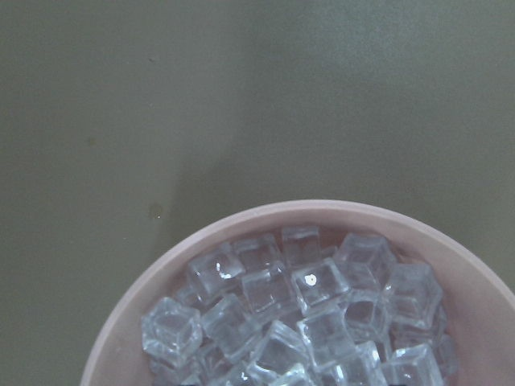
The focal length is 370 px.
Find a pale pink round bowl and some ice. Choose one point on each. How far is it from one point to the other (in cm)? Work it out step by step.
Pale pink round bowl: pixel (478, 301), depth ~ 16.7 cm
Ice: pixel (170, 327), depth ~ 19.0 cm
Gap in the image plane ~ 14.5 cm
Depth gap = 19.0 - 16.7 = 2.3 cm
Distance = sqrt(gap in the image plane**2 + depth gap**2) = sqrt(14.5**2 + 2.3**2) = 14.7 cm
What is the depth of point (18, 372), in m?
0.254
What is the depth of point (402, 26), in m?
0.256
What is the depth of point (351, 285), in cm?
19.5
